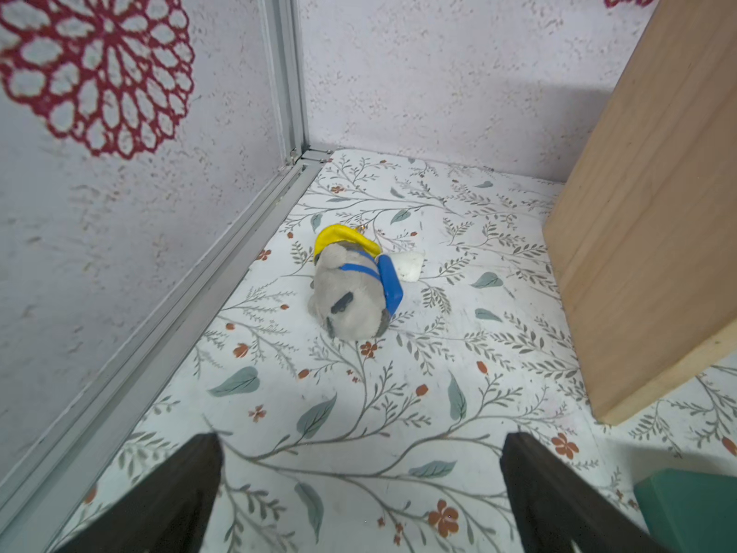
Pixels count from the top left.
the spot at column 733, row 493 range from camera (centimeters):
16.7
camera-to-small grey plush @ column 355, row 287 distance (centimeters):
22.7
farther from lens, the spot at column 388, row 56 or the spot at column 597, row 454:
spot at column 388, row 56
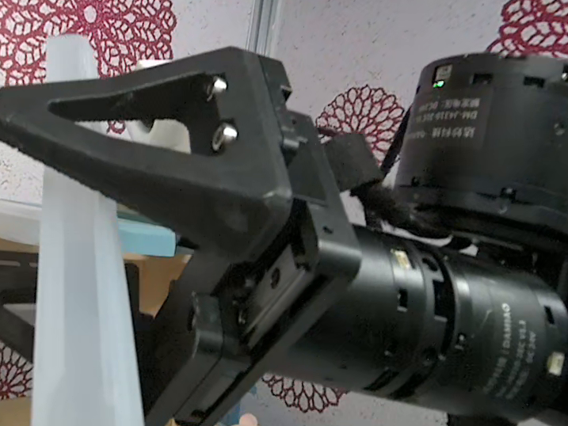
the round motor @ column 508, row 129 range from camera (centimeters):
21.5
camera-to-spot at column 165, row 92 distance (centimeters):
16.0
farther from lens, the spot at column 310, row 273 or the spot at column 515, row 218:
spot at column 515, row 218
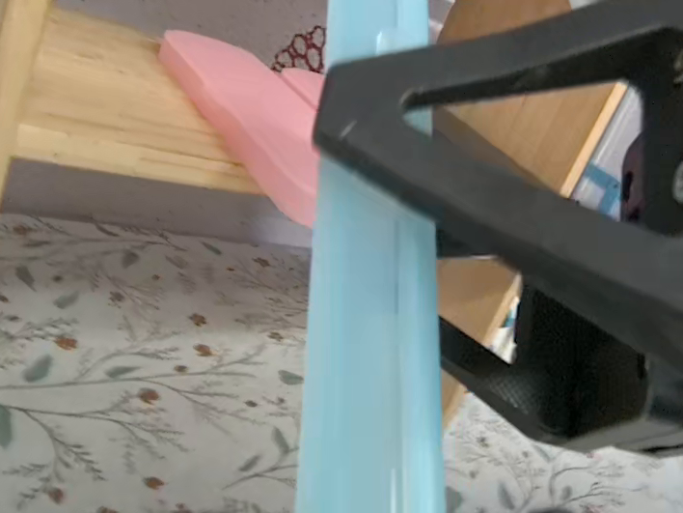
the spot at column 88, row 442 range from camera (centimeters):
42.9
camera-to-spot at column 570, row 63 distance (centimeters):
11.2
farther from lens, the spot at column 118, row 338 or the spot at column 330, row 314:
spot at column 118, row 338
